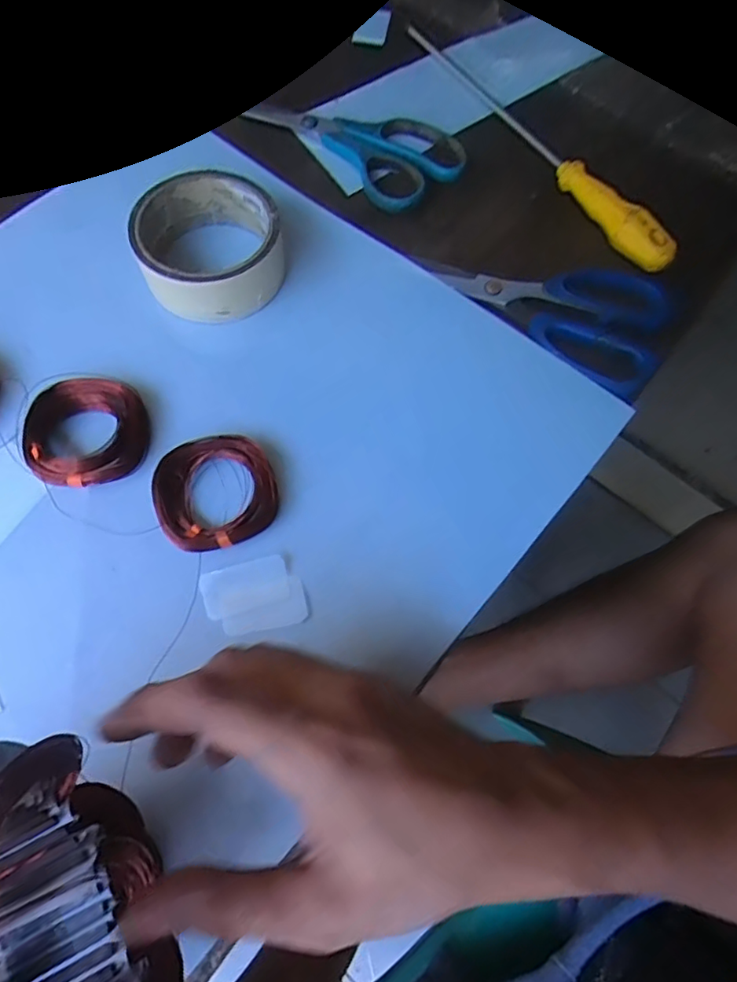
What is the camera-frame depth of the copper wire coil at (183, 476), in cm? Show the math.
Edges: (151, 494), (279, 494)
Physical span across the line of sight ≈ 7.0 cm
Span in the image = 279 − 151 = 128 px
Focal length ≈ 560 px
Depth = focal length × physical span / span in the image = 560 × 7.0 / 128 = 30.6 cm
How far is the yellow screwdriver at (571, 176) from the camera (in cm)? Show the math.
Edges: (409, 23), (658, 273)
Physical span across the line of sight ≈ 26.1 cm
Span in the image = √((658 − 409)² + (273 − 23)²) = 353 px
Depth = focal length × physical span / span in the image = 560 × 26.1 / 353 = 41.4 cm
